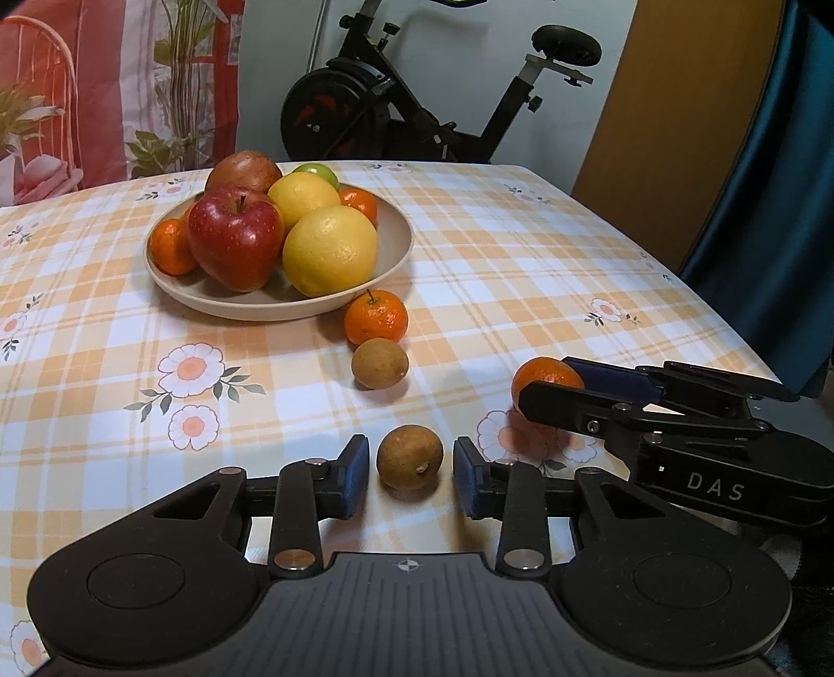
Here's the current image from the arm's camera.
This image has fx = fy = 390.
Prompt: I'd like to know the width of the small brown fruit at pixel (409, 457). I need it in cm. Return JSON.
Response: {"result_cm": 2.7}

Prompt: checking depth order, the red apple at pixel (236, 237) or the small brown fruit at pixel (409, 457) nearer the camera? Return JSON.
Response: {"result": "small brown fruit"}

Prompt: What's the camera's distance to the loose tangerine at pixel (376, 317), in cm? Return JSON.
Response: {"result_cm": 20.5}

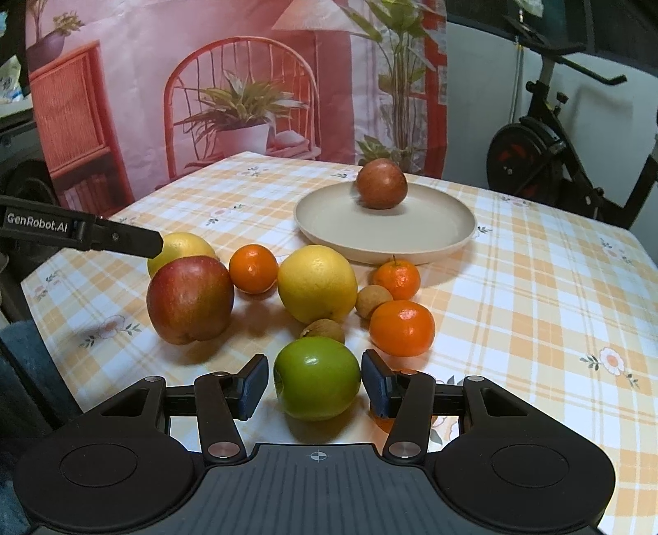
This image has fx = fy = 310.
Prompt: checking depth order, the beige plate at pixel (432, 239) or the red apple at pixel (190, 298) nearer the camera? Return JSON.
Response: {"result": "red apple"}

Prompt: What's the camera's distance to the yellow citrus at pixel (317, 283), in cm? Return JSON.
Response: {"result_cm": 19.6}

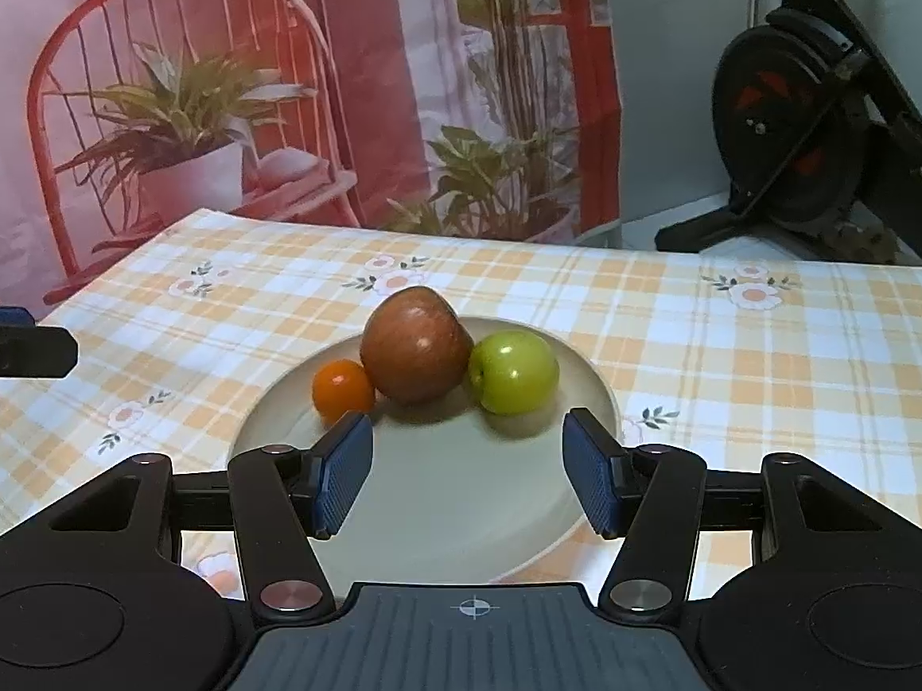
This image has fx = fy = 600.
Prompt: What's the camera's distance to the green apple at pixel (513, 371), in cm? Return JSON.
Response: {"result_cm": 29.3}

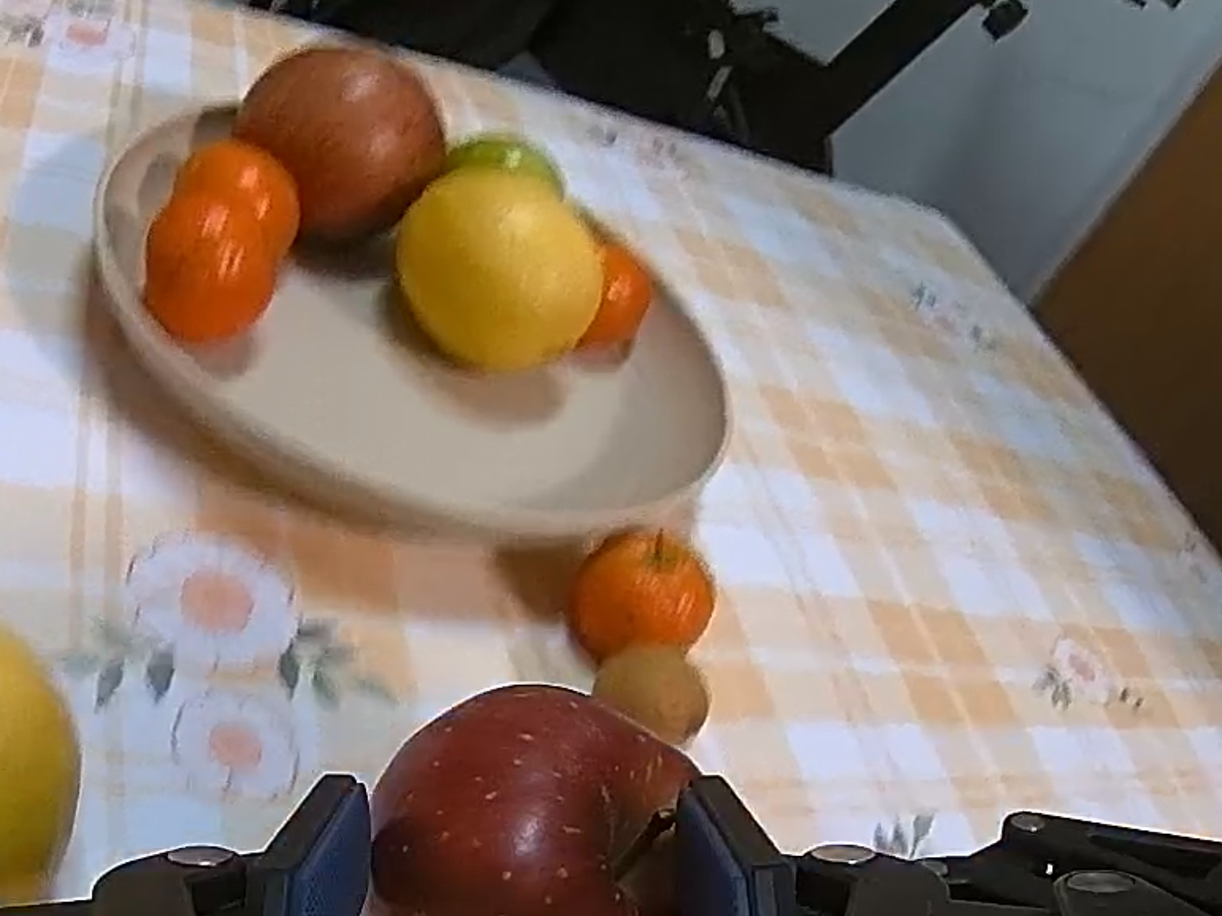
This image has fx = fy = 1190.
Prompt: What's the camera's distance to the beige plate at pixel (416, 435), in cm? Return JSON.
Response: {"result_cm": 32.0}

